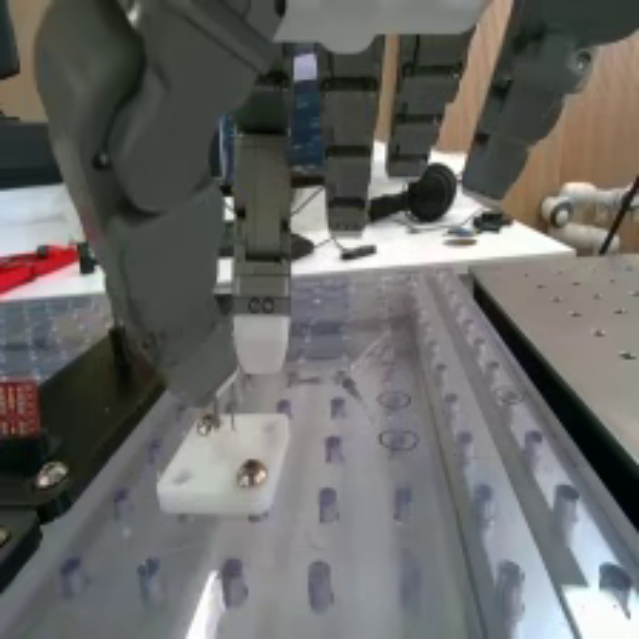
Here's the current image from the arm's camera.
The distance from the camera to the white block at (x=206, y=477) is 13.2 cm.
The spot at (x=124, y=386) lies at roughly 19.4 cm from the camera.
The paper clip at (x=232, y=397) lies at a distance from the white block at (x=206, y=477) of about 5.8 cm.
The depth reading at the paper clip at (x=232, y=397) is 18.8 cm.
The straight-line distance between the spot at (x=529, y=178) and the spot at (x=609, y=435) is 256.3 cm.
